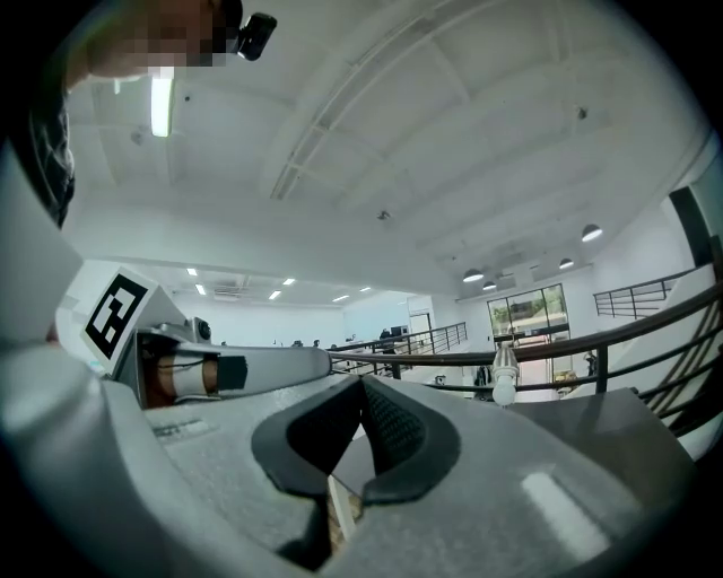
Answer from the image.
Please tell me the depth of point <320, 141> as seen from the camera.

Roughly 164 centimetres.

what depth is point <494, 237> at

Depth: 445 centimetres.

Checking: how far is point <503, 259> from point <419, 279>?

They're about 391 centimetres apart.

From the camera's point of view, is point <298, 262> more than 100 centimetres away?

yes

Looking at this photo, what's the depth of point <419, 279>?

About 483 centimetres.

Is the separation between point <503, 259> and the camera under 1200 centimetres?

yes

